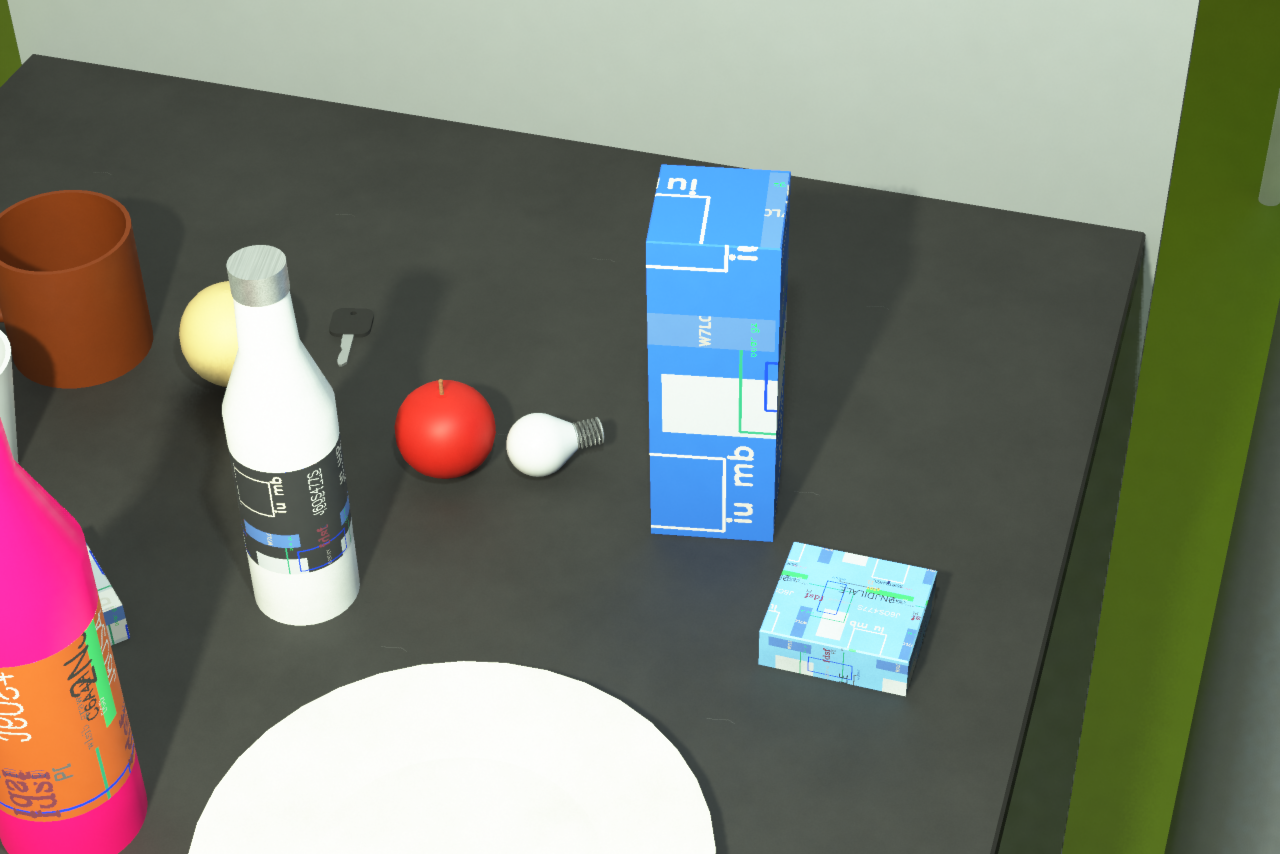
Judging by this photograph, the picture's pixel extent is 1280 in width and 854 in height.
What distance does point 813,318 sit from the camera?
1488 millimetres

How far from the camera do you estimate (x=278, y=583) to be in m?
1.26

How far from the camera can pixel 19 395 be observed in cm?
144.2

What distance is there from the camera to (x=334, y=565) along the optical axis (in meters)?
1.27

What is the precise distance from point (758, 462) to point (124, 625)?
365 mm

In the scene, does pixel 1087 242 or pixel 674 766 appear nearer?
pixel 674 766

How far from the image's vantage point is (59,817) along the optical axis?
44.37 inches

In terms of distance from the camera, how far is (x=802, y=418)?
55.60 inches

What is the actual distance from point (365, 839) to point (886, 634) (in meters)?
0.30

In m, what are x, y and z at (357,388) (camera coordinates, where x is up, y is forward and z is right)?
(0.024, 1.442, -0.178)

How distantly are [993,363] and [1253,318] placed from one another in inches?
58.75

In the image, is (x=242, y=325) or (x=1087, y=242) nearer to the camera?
(x=242, y=325)

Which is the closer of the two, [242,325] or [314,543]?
[242,325]

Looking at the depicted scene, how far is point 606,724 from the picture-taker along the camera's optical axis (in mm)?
1203

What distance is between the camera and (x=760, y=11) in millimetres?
1535

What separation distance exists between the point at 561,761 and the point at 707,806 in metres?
0.08

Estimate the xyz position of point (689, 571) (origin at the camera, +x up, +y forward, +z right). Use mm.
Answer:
(-83, 1311, 28)

